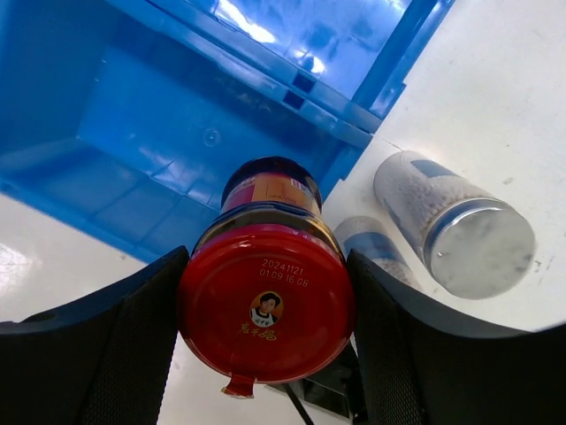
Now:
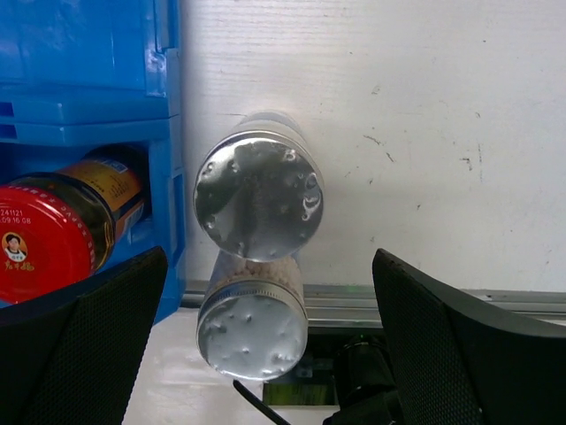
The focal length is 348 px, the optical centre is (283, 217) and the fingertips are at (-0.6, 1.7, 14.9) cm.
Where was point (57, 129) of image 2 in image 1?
[332, 118]
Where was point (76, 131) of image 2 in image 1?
[342, 126]
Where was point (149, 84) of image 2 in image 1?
[375, 104]
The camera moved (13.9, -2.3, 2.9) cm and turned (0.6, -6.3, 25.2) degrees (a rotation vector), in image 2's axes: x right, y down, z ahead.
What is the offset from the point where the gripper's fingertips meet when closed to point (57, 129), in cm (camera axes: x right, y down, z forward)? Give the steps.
Same point in image 1: (332, 118)
Lens distortion: small
Without the rotation = (332, 118) rotated by (-0.6, 6.3, -25.2) degrees = (323, 101)
Shift in x = 323 − 57 = 266 px
Pixels from centre = 323 − 283 = 40 px
Depth = (focal length × move right − pixels from centre × move ahead) ÷ shift = (348 × 13.9 − 40 × 2.9) ÷ 266 = (4837.2 − 116) ÷ 266 = 4721.2 ÷ 266 = 17.7 cm
Right of the camera = (x − centre x) × depth ÷ focal length = (57 − 283) × 17.7 ÷ 348 = -11.5 cm
Down from the camera = (y − centre y) × depth ÷ focal length = (129 − 217) × 17.7 ÷ 348 = -4.5 cm
From the fingertips = (right, down, depth) − fingertips = (-11.5, -4.5, 17.7) − (-0.6, 1.7, 14.9) = (-10.9, -6.2, 2.8) cm
Is that point where the fingertips would close? no
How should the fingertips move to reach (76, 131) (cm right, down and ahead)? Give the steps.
Same point in image 1: (342, 126)
Lens distortion: small
Without the rotation = (342, 126) rotated by (-0.6, 6.3, -25.2) degrees = (336, 103)
Shift in x = 336 − 76 = 260 px
Pixels from centre = 336 − 283 = 53 px
Depth = (focal length × move right − pixels from centre × move ahead) ÷ shift = (348 × 13.9 − 53 × 2.9) ÷ 260 = (4837.2 − 153.7) ÷ 260 = 4683.5 ÷ 260 = 18.0 cm
Right of the camera ≈ -10.9 cm
Down from the camera ≈ -4.5 cm
From the fingertips = (right, down, depth) − fingertips = (-10.9, -4.5, 18.0) − (-0.6, 1.7, 14.9) = (-10.3, -6.2, 3.1) cm
Is that point where the fingertips would close? no
